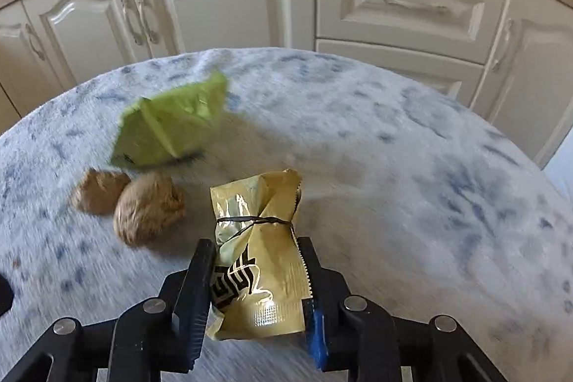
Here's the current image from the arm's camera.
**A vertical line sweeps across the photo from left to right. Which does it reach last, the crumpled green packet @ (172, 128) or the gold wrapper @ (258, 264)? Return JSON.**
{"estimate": "the gold wrapper"}

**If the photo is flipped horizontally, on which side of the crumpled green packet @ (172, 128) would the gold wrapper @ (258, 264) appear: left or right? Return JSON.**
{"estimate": "left"}

